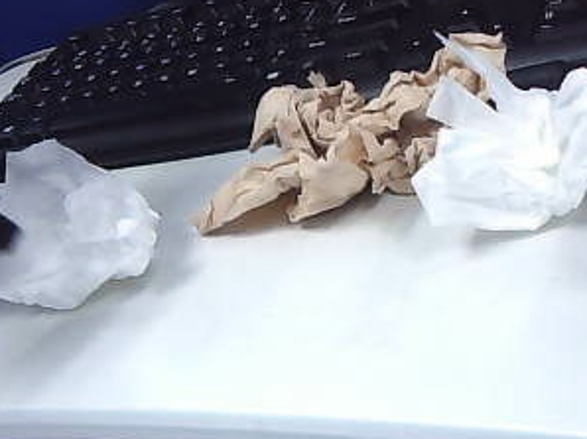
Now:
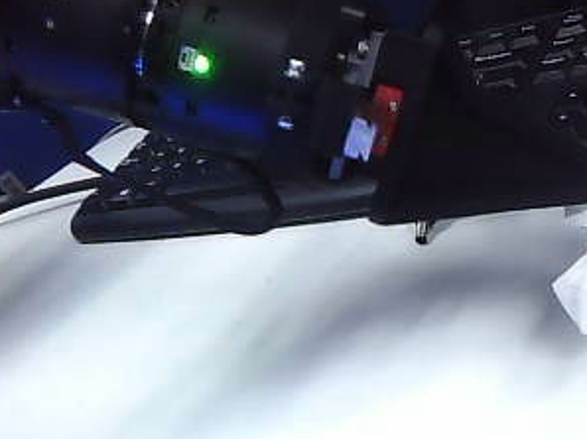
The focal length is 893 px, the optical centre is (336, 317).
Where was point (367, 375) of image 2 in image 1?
[261, 302]
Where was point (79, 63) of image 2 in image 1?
moved
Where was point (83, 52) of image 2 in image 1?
moved
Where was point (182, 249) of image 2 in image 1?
hidden
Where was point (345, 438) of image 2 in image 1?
[239, 366]
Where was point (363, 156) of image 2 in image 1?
moved
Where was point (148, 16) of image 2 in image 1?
moved
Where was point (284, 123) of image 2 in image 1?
moved
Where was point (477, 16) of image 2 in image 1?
out of view
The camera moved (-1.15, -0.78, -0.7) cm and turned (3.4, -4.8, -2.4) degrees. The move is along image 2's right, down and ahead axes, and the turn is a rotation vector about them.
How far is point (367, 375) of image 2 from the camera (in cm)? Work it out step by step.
Match in image 1: (261, 302)
Lens distortion: small
With the camera's turn undone = (261, 302) rotated by (-3.4, 4.8, 2.4) degrees = (336, 353)
Parallax in x = 336 - 367 = -31 px
Pixels from centre = 336 - 336 = 0 px
Depth = (focal length * move right - pixels from centre * move ahead) / parallax = (893 * (-1.15) - 0 * (-0.7)) / (-31) = (-1026.95 - 0) / (-31) = -1026.95 / (-31) = 33.1 cm
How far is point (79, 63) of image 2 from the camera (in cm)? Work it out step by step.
Match in image 1: it moved, so can't triangulate
Depth by eye ~ 26.1 cm
